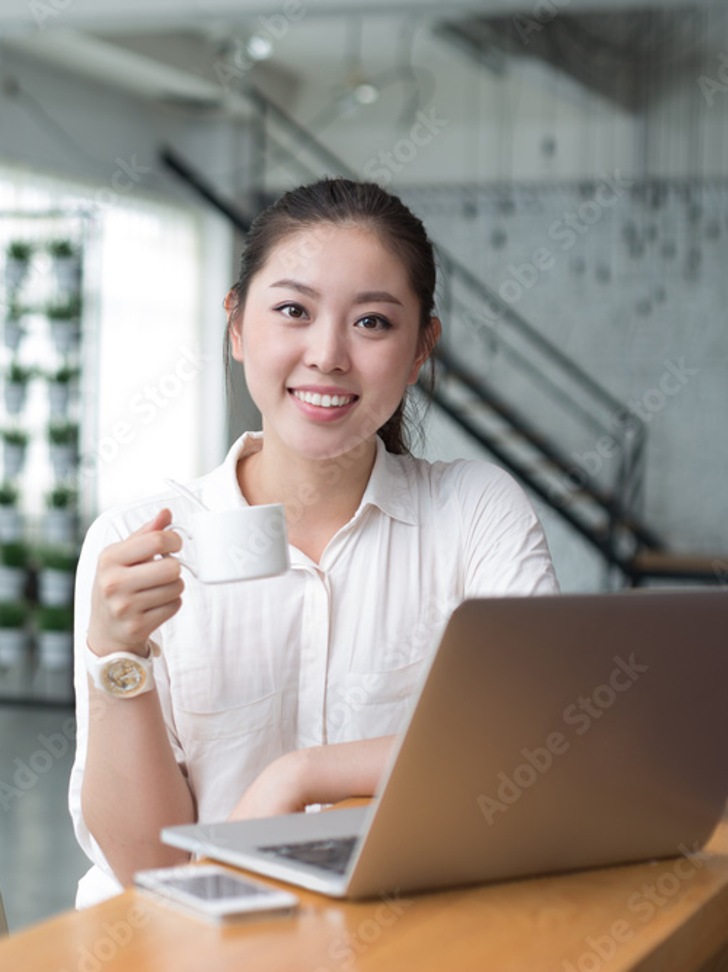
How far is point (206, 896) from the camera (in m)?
0.925
